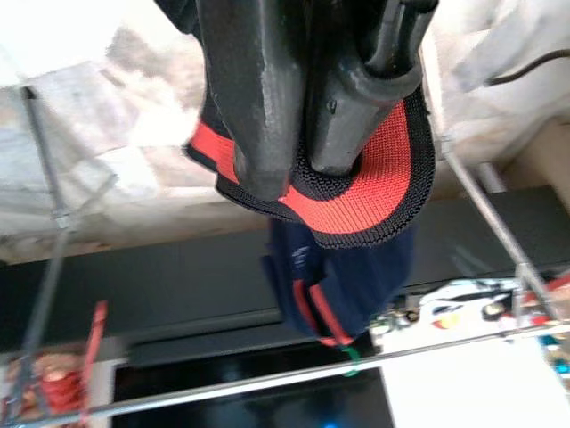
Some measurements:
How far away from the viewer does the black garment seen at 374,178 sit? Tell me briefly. Estimated at 8.8 cm.
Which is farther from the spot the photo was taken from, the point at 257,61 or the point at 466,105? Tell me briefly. That's the point at 466,105.
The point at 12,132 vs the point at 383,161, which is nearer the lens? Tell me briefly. The point at 383,161 is closer to the camera.
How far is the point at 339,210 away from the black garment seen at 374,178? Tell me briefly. Just about 1.2 cm.
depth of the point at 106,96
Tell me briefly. The point at 106,96 sits about 99.8 cm away.
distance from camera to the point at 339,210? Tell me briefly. Depth: 9.3 cm.
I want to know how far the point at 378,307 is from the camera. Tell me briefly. About 64.3 cm from the camera.
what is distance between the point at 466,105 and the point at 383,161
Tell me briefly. It's about 138.9 cm.
